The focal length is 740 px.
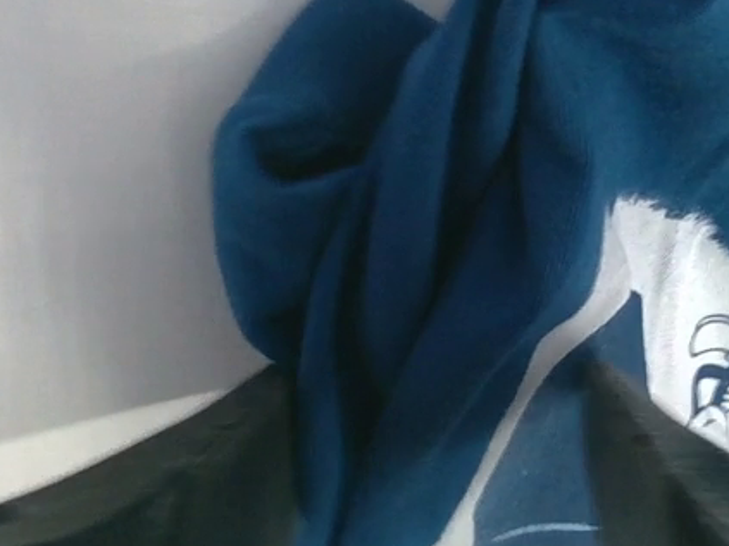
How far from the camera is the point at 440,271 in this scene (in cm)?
12.4

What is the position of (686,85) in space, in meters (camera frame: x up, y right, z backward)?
(0.033, 0.057, -0.123)

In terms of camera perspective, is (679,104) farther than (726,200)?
No

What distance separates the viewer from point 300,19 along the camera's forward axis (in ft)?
0.372

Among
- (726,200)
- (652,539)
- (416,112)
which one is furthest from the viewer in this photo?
(726,200)

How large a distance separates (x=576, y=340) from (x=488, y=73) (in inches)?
2.67

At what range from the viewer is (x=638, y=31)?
0.114 metres

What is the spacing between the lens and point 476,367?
0.419ft

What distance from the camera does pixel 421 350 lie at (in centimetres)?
12.8

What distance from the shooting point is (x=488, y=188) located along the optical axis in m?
0.120

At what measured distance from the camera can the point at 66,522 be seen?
0.074 m

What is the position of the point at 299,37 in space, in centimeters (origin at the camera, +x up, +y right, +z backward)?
(3.6, -1.0, -11.3)

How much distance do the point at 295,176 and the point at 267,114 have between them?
0.036 feet

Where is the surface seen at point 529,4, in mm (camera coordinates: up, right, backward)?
(41, 25, -108)

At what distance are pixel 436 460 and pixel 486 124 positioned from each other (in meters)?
0.063

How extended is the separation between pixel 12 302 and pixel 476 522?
10.4 centimetres

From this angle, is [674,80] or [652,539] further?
[674,80]

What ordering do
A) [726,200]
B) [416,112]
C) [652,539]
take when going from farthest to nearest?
1. [726,200]
2. [416,112]
3. [652,539]

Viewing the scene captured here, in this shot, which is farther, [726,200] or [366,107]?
[726,200]

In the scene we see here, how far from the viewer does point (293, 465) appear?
13.3 centimetres

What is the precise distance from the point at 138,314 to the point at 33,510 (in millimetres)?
60

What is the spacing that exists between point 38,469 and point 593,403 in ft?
0.333

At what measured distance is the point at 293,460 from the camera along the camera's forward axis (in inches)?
5.23
